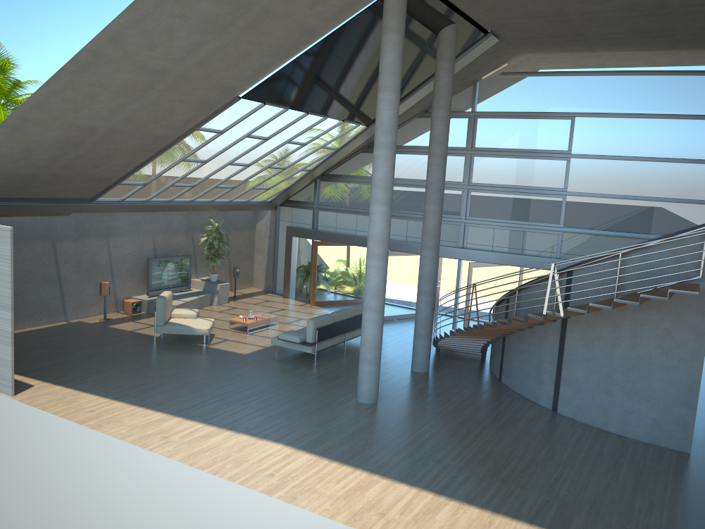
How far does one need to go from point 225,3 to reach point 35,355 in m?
7.94

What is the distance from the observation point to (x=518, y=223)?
617 inches

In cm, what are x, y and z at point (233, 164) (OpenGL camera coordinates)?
(-285, 240, -1497)

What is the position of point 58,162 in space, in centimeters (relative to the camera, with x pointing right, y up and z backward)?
(-547, 190, -1159)

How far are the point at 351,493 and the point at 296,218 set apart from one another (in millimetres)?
12863

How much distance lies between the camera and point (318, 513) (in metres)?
7.20

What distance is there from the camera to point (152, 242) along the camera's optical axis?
17191 millimetres

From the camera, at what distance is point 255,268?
21183mm

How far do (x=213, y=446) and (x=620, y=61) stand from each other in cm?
1305

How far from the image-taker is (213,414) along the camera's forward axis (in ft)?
32.6

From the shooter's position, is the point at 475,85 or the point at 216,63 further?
the point at 475,85

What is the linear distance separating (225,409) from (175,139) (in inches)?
221

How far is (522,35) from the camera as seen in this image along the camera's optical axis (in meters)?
13.3

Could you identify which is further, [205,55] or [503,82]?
[503,82]

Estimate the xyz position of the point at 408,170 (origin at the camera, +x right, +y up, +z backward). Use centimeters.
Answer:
(154, 256, -1707)

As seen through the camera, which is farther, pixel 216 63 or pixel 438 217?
pixel 438 217

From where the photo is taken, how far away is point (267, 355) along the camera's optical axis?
13.4 metres

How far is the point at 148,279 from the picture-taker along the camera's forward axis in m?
16.7

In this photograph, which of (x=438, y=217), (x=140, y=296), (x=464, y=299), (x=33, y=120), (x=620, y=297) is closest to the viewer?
(x=620, y=297)

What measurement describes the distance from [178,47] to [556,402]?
859 cm

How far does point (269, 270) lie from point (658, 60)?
12679 millimetres

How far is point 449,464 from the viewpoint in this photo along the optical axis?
343 inches

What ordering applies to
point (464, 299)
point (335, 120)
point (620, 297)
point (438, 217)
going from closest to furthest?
1. point (620, 297)
2. point (438, 217)
3. point (335, 120)
4. point (464, 299)
